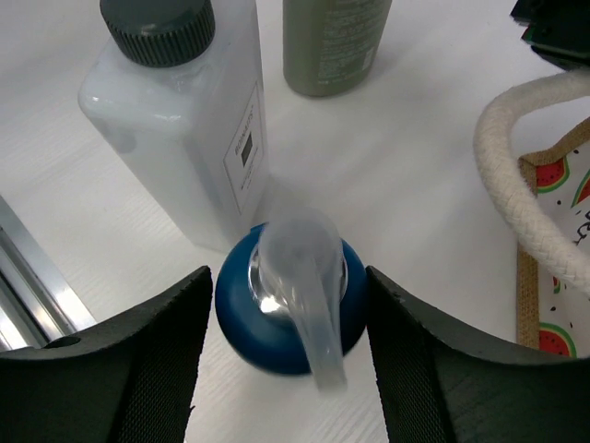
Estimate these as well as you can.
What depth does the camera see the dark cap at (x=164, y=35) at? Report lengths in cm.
About 11.5 cm.
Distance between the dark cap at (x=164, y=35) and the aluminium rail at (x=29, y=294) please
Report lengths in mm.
I get 234 mm.
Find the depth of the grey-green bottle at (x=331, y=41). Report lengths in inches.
Estimated at 10.2 in.
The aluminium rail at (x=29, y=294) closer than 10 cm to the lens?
No.
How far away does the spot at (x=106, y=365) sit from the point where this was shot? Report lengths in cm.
Maybe 6.5 cm.
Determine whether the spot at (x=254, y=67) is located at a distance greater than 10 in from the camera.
No.
